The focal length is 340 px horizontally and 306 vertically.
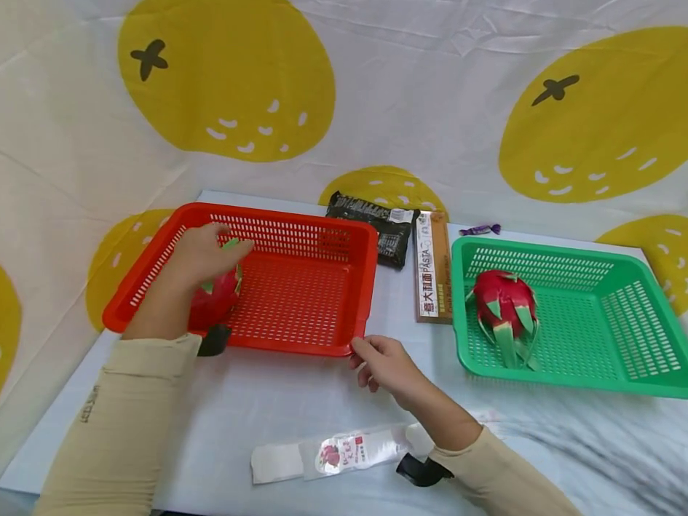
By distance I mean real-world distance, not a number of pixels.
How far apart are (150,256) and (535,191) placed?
2.251ft

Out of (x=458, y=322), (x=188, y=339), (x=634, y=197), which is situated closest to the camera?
(x=188, y=339)

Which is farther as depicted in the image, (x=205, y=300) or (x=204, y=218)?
(x=204, y=218)

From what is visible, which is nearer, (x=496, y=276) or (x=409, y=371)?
(x=409, y=371)

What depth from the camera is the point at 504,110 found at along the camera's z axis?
1.718 ft

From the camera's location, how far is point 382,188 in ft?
2.384

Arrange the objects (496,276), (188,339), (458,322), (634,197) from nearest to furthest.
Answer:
(188,339) < (458,322) < (496,276) < (634,197)

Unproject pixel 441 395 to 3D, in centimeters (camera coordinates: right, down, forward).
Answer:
(10.8, 17.1, 36.6)

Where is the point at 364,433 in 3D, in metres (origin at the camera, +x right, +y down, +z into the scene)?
(0.030, 0.276, 0.478)

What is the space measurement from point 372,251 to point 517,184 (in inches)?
13.07

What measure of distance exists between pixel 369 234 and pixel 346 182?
0.699 feet

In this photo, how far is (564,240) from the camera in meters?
0.715

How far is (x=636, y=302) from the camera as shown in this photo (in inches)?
20.95

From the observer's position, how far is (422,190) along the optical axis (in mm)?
696

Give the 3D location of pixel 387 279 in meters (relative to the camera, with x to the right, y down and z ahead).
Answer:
(0.084, 0.048, 0.650)

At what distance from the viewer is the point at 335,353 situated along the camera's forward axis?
0.468m

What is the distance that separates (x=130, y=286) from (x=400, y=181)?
509mm

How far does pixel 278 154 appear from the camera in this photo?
69.2 centimetres

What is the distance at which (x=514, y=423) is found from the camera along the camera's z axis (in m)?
0.479

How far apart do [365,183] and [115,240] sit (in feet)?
1.508

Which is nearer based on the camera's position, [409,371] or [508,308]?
[409,371]

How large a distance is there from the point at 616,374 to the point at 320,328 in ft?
1.660

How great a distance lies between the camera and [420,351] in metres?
0.555
